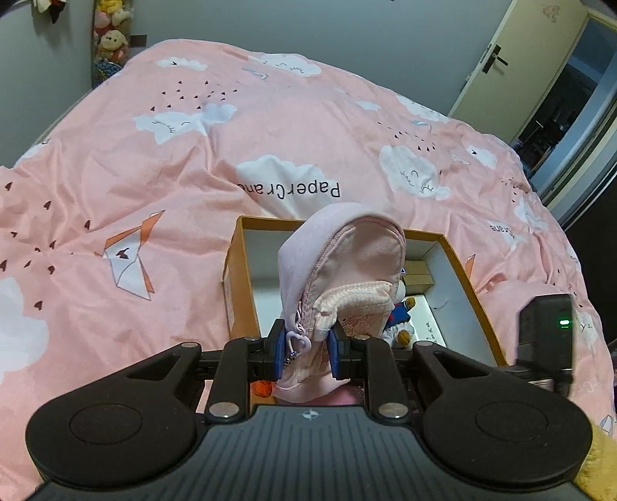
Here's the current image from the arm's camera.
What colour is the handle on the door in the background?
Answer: The door handle is black.
Estimate how far from the lens the small pink backpack-shaped pouch at (343, 270) is. Answer in cm.
Answer: I'd estimate 13.4 cm.
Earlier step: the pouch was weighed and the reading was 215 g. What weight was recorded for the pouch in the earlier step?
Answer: The recorded weight was 215 g.
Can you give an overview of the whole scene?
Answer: A gripper is positioned over an open box holding a few items, with a soft zipped pouch between its jaws. The box sits on a bed covered with printed bedding. A plain wall, some plush toys and an open door are visible in the background.
how far away is the small pink backpack-shaped pouch at (343, 270) from the pink cloud-print duvet at (154, 174)
Answer in cm.
Answer: Around 36.7 cm, point to point.
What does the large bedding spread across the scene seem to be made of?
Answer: It seems to be made of soft fabric.
